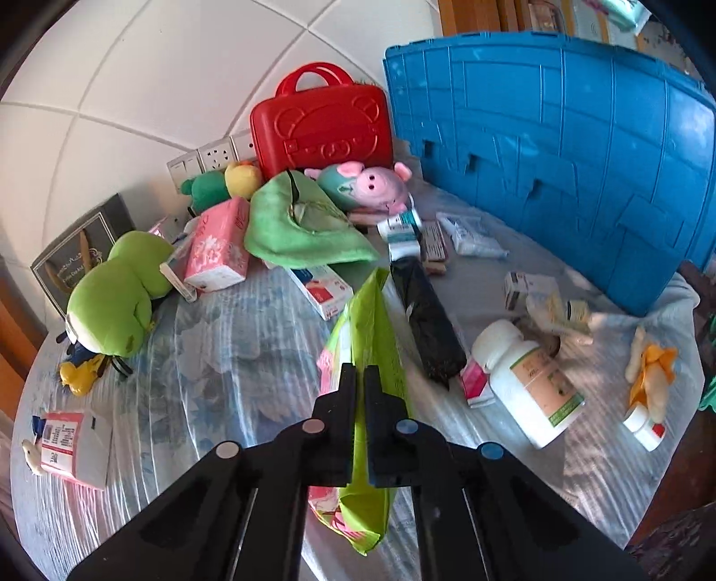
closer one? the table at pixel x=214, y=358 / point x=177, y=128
The table at pixel x=214, y=358 is closest.

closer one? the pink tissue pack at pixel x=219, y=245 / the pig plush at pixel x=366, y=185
The pink tissue pack is closest.

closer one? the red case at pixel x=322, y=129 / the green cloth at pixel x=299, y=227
The green cloth is closest.

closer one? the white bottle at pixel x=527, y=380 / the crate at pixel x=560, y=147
The white bottle is closest.

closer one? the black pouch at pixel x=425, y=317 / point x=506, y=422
Point x=506, y=422 is closest.

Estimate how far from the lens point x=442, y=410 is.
The depth is 201 mm.

